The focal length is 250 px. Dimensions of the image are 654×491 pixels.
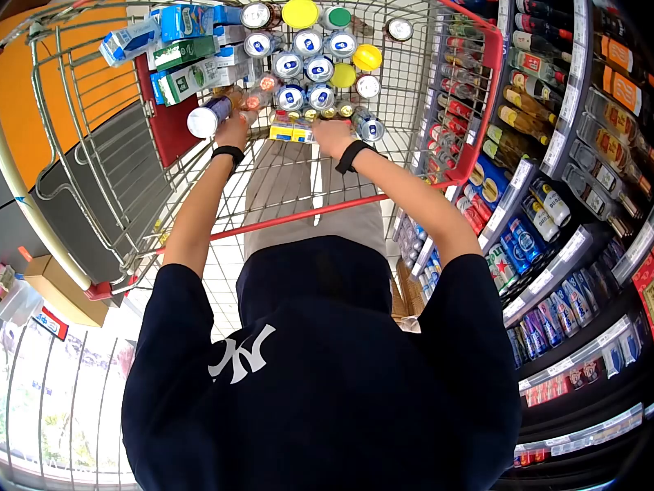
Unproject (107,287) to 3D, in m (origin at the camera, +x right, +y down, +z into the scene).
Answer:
(-0.417, 0.083, 0.339)

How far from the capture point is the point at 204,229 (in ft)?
1.063

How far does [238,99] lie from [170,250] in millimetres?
474

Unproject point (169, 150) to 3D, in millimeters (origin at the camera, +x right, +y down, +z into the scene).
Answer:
(-319, -196, 415)

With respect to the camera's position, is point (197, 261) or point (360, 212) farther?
point (360, 212)

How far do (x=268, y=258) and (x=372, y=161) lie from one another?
29.2 centimetres

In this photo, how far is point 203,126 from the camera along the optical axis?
0.417 metres

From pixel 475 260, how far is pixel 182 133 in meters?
0.562

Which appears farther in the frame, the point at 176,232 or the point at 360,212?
the point at 360,212

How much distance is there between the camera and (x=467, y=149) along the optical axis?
441 mm

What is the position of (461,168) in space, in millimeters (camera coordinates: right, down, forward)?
(292, -162, 468)

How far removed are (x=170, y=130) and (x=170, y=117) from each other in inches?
1.12

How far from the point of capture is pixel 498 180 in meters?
0.716

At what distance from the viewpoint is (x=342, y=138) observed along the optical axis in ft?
1.396

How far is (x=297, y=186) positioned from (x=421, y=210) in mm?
595

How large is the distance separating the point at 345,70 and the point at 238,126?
0.954 ft

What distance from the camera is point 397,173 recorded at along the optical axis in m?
0.367

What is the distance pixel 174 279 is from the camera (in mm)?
261

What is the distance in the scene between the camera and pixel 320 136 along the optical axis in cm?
46.4

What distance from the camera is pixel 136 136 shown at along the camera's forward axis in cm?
31.9
